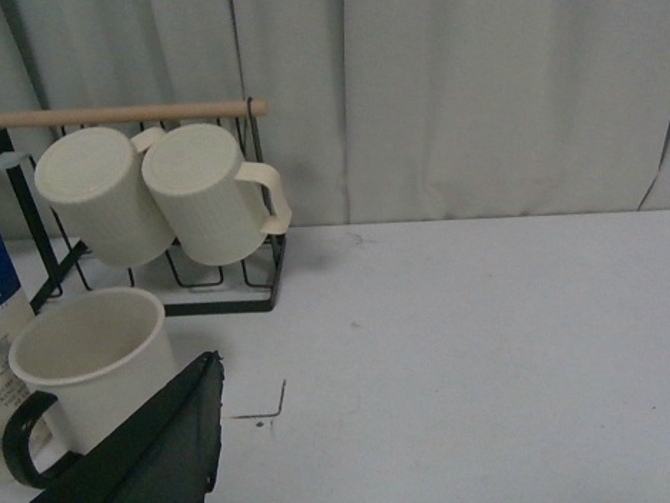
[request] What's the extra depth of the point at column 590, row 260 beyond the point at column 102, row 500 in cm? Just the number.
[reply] 49.3
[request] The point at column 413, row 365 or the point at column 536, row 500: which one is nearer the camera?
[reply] point at column 536, row 500
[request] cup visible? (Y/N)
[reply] Y
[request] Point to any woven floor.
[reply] not in the image
